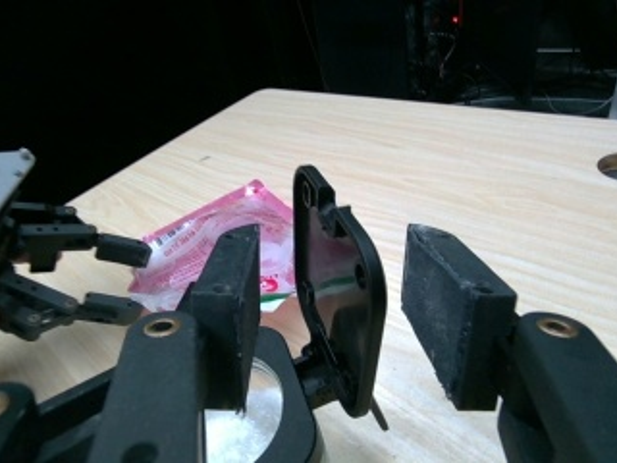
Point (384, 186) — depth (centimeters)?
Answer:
41.6 cm.
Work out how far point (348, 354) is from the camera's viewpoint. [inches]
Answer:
4.9 in.
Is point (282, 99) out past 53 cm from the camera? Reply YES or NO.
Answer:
YES.
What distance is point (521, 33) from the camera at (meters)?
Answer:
1.510 m.
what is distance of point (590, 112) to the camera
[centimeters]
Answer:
154.6 cm.
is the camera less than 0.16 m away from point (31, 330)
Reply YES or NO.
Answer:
NO.
